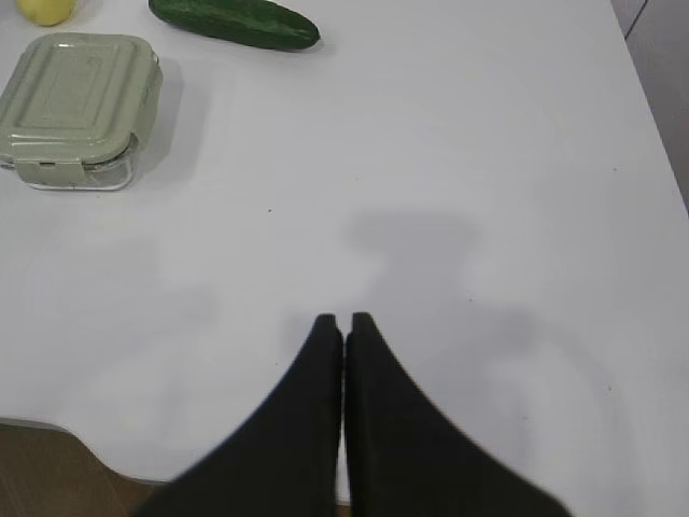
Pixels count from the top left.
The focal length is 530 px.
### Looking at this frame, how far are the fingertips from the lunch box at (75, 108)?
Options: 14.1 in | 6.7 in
14.1 in

